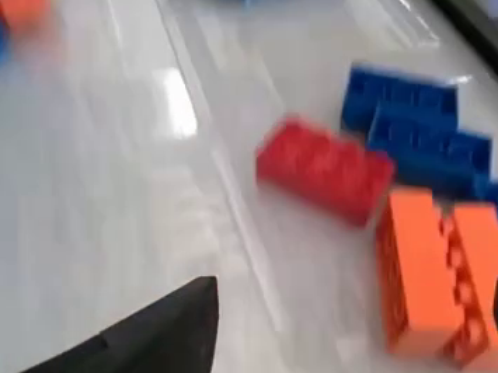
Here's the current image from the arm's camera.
Question: Seen from the camera, in which direction would pushing the red block located at (326, 171) sideways first bring it nearer to the orange block located at (435, 275): right or left?
Answer: right

Question: Coming at the red block located at (326, 171) from the same side as the orange block located at (435, 275): is that the left or right in the camera image?
Answer: right

Question: With a gradient filter shading the upper part of the frame, which of the red block located at (326, 171) or the orange block located at (435, 275) receives heavier shading?
Answer: the red block

Question: If a printer prints this photo starting from its top edge, which of the red block located at (326, 171) or the orange block located at (435, 275) gets printed first?
Answer: the red block

